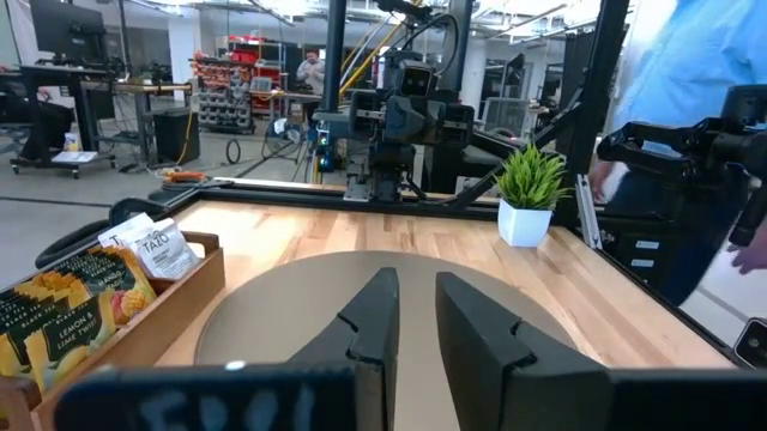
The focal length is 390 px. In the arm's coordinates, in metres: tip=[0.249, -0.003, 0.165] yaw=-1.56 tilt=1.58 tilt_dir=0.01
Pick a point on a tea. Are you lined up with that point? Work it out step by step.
Tea: at (72, 298)
Going straight down, the gripper lands: below the picture
Offset right in the picture ≈ -0.235 m
Offset up in the picture ≈ 0.153 m
Picture right, in the arm's axes = (cos(yaw), sin(yaw)) = (cos(-1.56), sin(-1.56)) = (0.011, -1.000)
Picture up, in the arm's axes = (-sin(yaw), cos(yaw)) = (1.000, 0.011)
Move = offset right × picture right + offset up × picture up = -0.235 × (0.011, -1.000) + 0.153 × (1.000, 0.011) = (0.150, 0.237) m
Goal = tip + move = (0.249, -0.003) + (0.150, 0.237) = (0.399, 0.234) m
Length of the move = √(0.150² + 0.237²) = 0.280 m
Lined up (within 0.02 m)? 0.280 ≥ 0.02, so no
